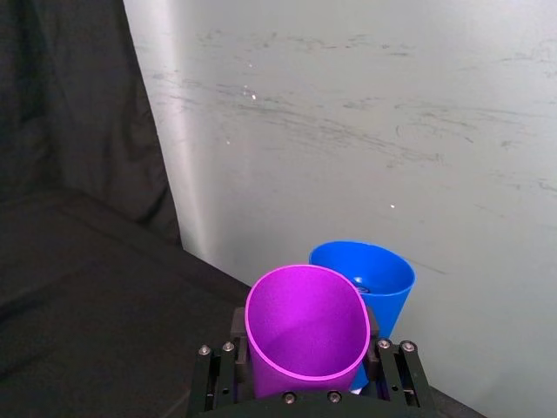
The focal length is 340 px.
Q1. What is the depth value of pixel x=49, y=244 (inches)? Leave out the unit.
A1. 21.1

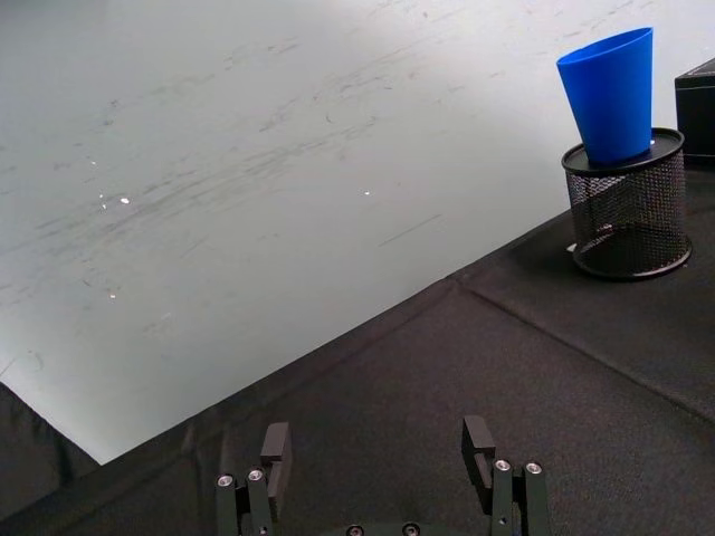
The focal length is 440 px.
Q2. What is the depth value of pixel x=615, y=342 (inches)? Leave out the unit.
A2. 11.9

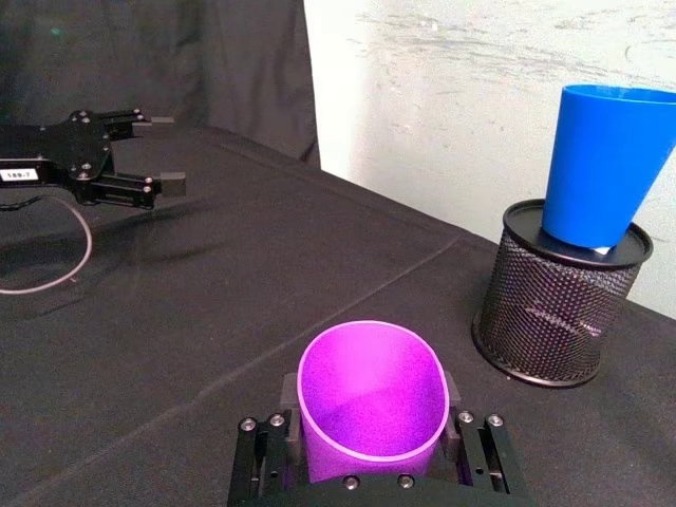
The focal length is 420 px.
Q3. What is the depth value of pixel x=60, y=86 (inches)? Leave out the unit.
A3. 26.0

